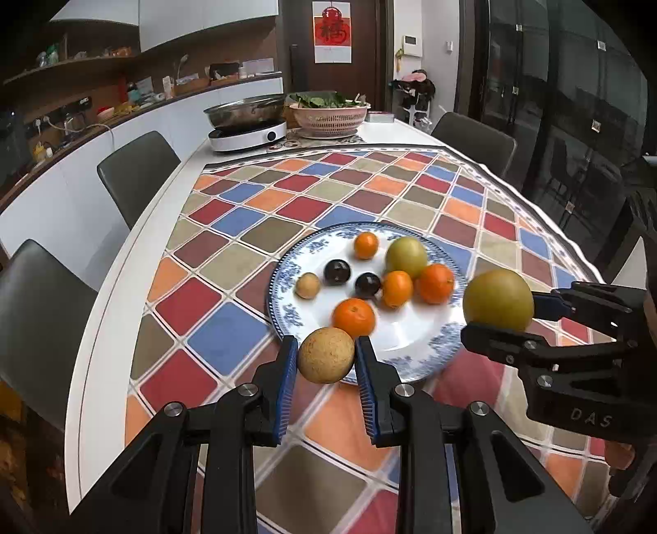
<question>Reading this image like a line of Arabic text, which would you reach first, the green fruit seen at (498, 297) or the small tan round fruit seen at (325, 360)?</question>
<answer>The green fruit</answer>
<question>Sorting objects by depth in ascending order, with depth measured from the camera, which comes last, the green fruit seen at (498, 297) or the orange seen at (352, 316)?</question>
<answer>The orange</answer>
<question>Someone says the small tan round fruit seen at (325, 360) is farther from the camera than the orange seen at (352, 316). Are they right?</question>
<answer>No</answer>
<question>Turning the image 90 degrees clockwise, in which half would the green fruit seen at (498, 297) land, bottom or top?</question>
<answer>Bottom</answer>
